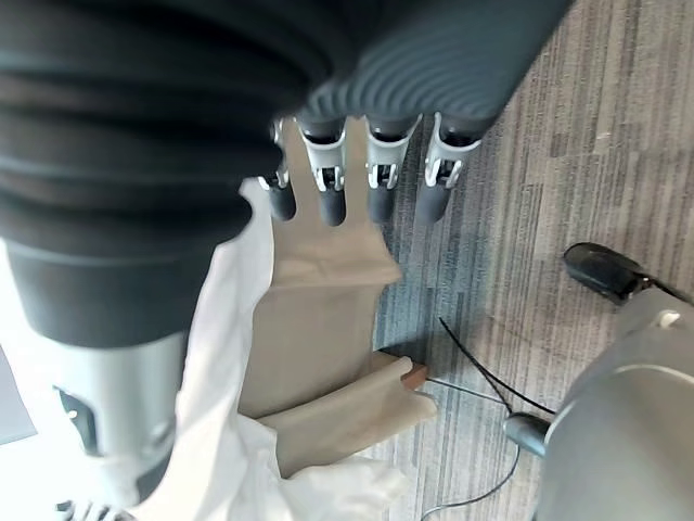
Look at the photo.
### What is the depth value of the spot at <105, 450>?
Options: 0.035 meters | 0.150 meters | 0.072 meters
0.072 meters

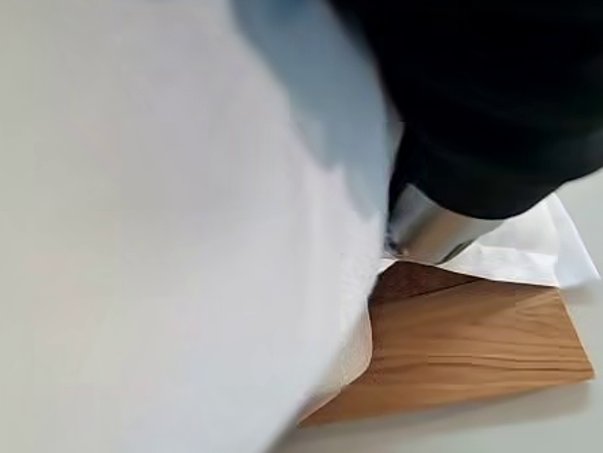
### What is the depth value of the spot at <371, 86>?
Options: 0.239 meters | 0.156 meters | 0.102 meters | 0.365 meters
0.102 meters

